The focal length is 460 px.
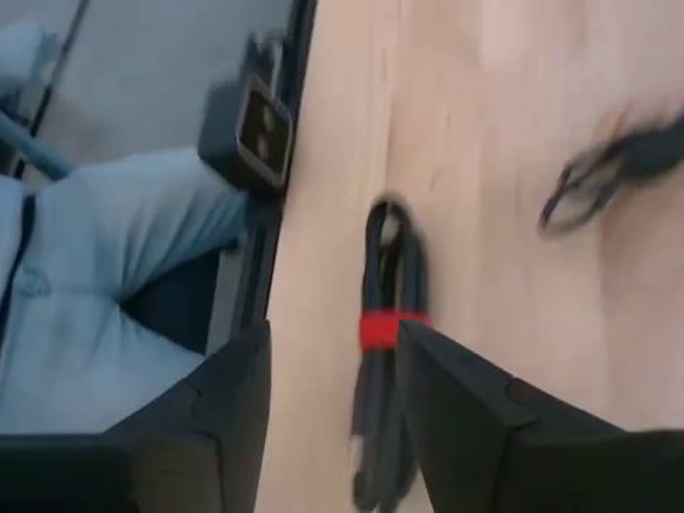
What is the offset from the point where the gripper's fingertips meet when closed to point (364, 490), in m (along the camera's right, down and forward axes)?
(0.009, 0.068, 0.063)

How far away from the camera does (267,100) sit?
0.791 ft

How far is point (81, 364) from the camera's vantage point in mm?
514

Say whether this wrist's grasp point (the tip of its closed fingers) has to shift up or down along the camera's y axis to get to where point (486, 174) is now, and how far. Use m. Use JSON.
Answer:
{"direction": "up", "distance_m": 0.058}

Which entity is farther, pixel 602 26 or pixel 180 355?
pixel 180 355

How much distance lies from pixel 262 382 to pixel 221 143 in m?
0.165

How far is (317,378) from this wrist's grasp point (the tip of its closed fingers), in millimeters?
117

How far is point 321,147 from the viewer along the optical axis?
26.5 cm

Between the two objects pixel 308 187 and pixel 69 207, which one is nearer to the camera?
pixel 308 187

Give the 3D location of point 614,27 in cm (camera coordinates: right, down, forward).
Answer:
(12.5, -10.5, 22.7)

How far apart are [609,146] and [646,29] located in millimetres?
62

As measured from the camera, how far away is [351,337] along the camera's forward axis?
0.723 feet

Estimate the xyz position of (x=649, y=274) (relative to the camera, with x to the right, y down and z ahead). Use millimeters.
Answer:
(116, 7, 188)

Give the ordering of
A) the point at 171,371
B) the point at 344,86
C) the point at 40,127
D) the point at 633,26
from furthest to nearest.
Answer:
the point at 40,127 → the point at 171,371 → the point at 344,86 → the point at 633,26

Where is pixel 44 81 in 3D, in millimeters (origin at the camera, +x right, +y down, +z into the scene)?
(-1406, -829, 2037)

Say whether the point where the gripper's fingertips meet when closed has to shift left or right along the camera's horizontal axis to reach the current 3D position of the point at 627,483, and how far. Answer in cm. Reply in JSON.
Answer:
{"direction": "right", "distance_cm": 2.8}

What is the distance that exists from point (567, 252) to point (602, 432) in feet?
0.493

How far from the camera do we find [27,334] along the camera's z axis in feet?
1.671

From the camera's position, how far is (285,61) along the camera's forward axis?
29.6 cm

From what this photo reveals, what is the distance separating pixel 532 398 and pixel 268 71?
25.2cm

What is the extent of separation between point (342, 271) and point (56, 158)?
76.2 centimetres

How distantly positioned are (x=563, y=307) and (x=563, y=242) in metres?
0.027

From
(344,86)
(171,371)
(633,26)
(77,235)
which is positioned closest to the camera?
(633,26)

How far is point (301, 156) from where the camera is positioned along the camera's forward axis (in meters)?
0.268

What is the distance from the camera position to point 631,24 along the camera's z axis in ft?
0.736

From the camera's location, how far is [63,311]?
0.534 m
